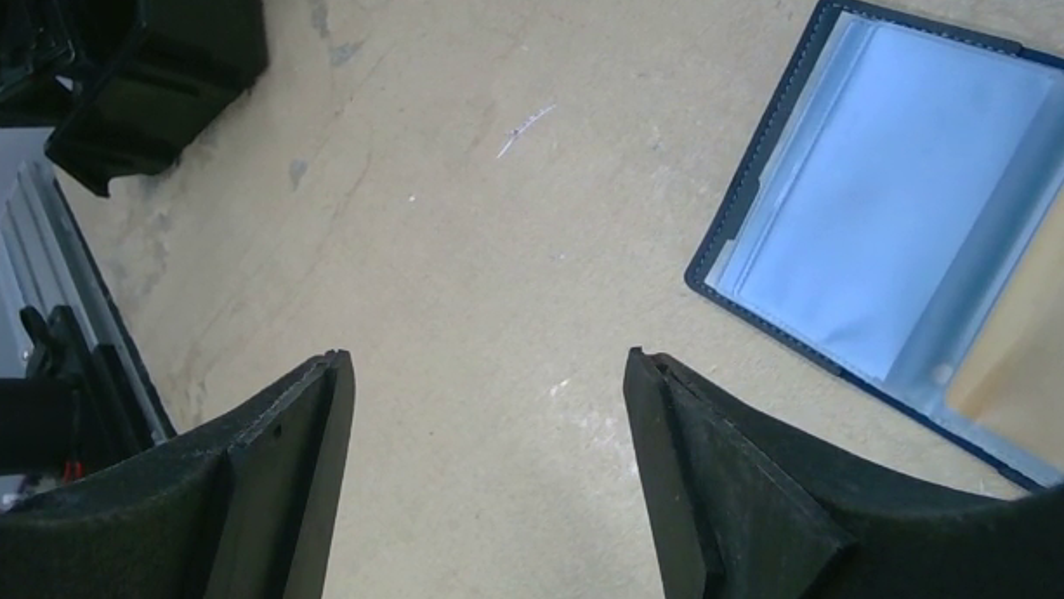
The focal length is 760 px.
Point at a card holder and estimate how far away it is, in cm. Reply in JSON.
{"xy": [965, 236], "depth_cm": 20.4}
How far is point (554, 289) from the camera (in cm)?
29.6
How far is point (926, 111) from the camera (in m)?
0.214
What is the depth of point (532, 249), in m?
0.306
